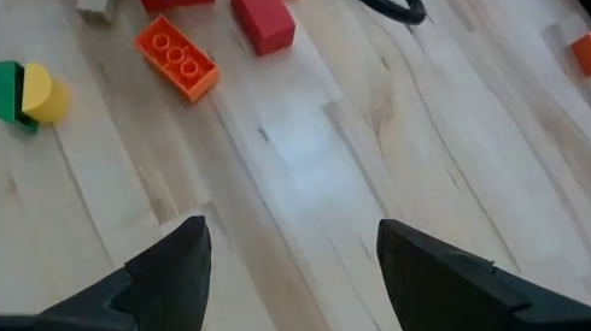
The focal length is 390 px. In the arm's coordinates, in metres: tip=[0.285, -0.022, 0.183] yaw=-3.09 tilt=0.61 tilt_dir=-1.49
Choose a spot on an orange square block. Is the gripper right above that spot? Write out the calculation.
Orange square block: at (165, 46)
Where the gripper would land: (281, 256)
Gap right in the picture ~ -0.089 m
Gap up in the picture ~ 0.158 m
Picture right, in the arm's axes = (cos(yaw), sin(yaw)) = (cos(-3.09), sin(-3.09)) = (-0.999, -0.052)
Picture up, in the arm's axes = (-sin(yaw), cos(yaw)) = (0.052, -0.999)
Move = gap right * picture right + gap up * picture up = -0.089 * (-0.999, -0.052) + 0.158 * (0.052, -0.999) = (0.097, -0.153) m
Target = tip + move = (0.285, -0.022) + (0.097, -0.153) = (0.382, -0.175) m
Length of the move = sqrt(0.097**2 + (-0.153)**2) = 0.181 m
Lined up (within 0.02 m)? 0.181 >= 0.02, so no
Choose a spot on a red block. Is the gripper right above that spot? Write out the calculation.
Red block: at (262, 13)
Where the gripper would land: (281, 256)
Gap right in the picture ~ -0.015 m
Gap up in the picture ~ 0.182 m
Picture right, in the arm's axes = (cos(yaw), sin(yaw)) = (cos(-3.09), sin(-3.09)) = (-0.999, -0.052)
Picture up, in the arm's axes = (-sin(yaw), cos(yaw)) = (0.052, -0.999)
Move = gap right * picture right + gap up * picture up = -0.015 * (-0.999, -0.052) + 0.182 * (0.052, -0.999) = (0.024, -0.181) m
Target = tip + move = (0.285, -0.022) + (0.024, -0.181) = (0.309, -0.203) m
Length of the move = sqrt(0.024**2 + (-0.181)**2) = 0.183 m
Lined up (within 0.02 m)? 0.183 >= 0.02, so no
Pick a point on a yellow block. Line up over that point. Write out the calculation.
Yellow block: at (45, 92)
Where the gripper would land: (281, 256)
Gap right in the picture ~ -0.174 m
Gap up in the picture ~ 0.116 m
Picture right, in the arm's axes = (cos(yaw), sin(yaw)) = (cos(-3.09), sin(-3.09)) = (-0.999, -0.052)
Picture up, in the arm's axes = (-sin(yaw), cos(yaw)) = (0.052, -0.999)
Move = gap right * picture right + gap up * picture up = -0.174 * (-0.999, -0.052) + 0.116 * (0.052, -0.999) = (0.180, -0.107) m
Target = tip + move = (0.285, -0.022) + (0.180, -0.107) = (0.465, -0.129) m
Length of the move = sqrt(0.180**2 + (-0.107)**2) = 0.209 m
Lined up before moving (within 0.02 m)? 0.209 >= 0.02, so no
